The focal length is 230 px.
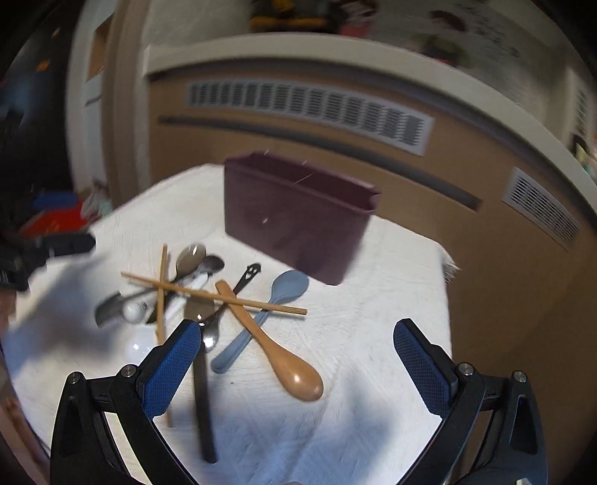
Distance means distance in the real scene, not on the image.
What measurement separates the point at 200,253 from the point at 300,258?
0.392 ft

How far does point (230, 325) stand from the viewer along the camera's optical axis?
20.7cm

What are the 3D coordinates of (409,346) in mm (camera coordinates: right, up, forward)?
(50, -42, 89)

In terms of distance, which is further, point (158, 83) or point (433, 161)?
point (158, 83)

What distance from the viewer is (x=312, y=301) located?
24.8 cm

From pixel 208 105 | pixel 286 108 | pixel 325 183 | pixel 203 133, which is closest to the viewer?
pixel 325 183

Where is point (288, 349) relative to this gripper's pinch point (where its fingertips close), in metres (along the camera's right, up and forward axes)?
(-0.009, -0.052, 0.068)

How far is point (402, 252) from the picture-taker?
0.357m

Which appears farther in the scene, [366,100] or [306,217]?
[366,100]

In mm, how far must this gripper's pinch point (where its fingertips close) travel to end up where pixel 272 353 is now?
73

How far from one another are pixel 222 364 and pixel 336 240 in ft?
0.532

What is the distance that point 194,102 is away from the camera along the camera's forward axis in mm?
462

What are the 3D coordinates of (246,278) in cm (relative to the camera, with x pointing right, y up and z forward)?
(-5.7, -2.9, 25.6)

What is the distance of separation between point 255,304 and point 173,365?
135 mm

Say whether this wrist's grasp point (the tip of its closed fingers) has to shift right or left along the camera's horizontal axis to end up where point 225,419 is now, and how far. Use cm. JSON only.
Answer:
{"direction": "left", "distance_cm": 5.6}

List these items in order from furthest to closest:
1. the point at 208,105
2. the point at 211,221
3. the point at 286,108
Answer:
the point at 208,105 > the point at 286,108 > the point at 211,221

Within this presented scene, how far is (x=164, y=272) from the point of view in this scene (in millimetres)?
224

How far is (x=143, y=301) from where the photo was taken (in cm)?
20.1

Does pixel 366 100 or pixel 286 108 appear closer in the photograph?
pixel 366 100

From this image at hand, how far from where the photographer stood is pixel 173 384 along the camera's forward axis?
73 millimetres

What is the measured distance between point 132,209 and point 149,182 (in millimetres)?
474

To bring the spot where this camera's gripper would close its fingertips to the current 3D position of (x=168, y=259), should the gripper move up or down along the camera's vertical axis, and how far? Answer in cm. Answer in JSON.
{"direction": "up", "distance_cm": 2.9}

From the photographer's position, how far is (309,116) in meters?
0.395

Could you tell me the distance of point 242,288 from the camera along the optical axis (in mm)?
245

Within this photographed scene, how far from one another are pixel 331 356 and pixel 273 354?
0.056 m

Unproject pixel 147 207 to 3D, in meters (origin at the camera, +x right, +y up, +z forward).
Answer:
(-0.262, 0.080, 0.335)

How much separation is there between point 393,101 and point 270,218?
31.4cm
